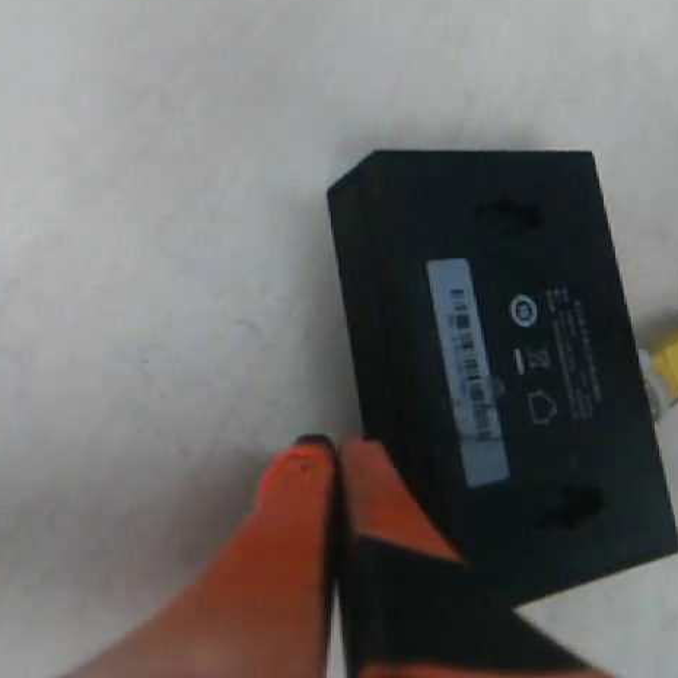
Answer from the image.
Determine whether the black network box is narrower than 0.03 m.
No.
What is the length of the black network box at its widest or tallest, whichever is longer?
0.081 m.
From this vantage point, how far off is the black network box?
0.130 m.
